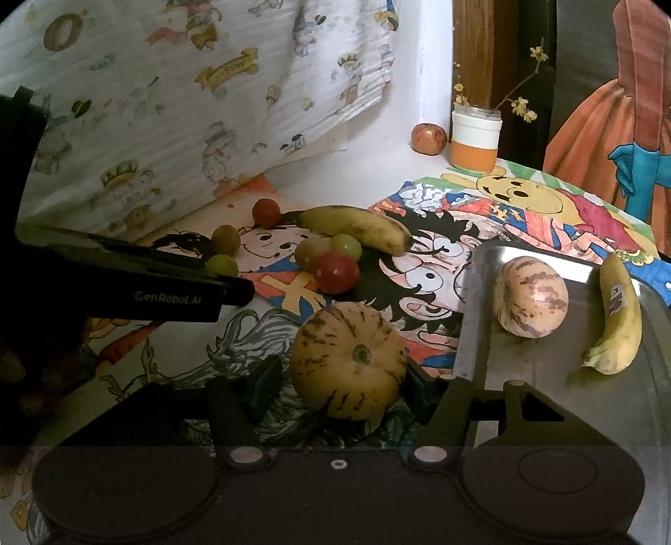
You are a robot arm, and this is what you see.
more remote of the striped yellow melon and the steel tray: steel tray
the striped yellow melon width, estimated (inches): 1.8
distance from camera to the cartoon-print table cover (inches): 9.7
